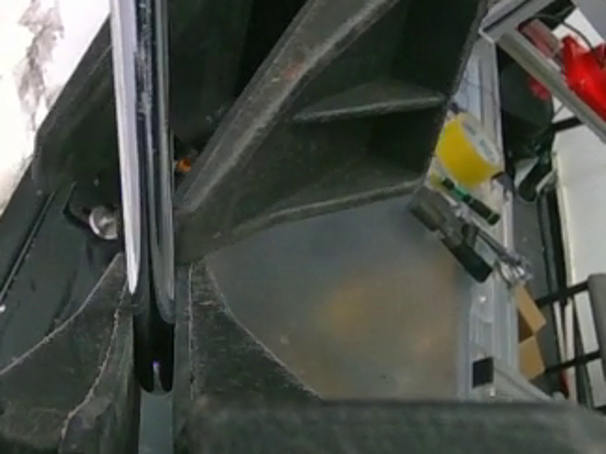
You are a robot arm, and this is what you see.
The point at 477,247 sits 95.7 centimeters from the camera.
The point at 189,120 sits 18.8 centimeters from the camera.
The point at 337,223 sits 80.3 centimeters from the camera.
